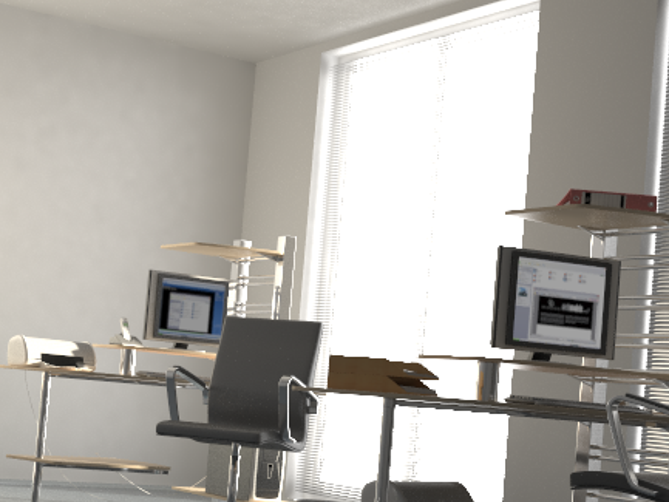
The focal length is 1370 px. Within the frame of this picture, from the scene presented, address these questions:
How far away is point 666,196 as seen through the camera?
21.5 ft

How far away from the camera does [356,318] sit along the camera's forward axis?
8.39m

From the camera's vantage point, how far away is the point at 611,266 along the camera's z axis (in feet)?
17.1

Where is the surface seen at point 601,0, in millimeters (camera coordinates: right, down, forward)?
(1315, -1232, 6970)

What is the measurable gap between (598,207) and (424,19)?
11.0ft

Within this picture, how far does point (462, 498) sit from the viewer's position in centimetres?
478

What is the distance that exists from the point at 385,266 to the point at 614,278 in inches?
128

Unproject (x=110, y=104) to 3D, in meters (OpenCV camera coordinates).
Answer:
(-1.47, -0.96, 8.96)

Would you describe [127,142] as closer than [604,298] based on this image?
No

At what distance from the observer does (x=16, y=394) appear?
847 cm

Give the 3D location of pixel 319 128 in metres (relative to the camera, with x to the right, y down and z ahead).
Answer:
(-0.10, -0.79, 8.93)

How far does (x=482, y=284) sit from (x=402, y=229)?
0.98 metres

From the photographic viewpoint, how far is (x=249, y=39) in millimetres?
9004

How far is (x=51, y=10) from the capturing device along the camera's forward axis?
8.62 m

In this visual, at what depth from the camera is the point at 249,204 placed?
9460mm

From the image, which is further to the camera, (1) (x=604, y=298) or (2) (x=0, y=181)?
(2) (x=0, y=181)

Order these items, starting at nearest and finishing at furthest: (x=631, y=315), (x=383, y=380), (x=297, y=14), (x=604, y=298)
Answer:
(x=383, y=380) < (x=604, y=298) < (x=631, y=315) < (x=297, y=14)

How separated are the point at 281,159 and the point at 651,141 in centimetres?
317

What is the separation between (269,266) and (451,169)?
1.68m

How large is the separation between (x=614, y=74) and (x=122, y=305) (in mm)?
3665

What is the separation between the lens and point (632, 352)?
21.3ft

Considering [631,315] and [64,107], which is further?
[64,107]

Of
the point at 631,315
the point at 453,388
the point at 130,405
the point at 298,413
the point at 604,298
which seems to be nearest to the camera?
the point at 604,298
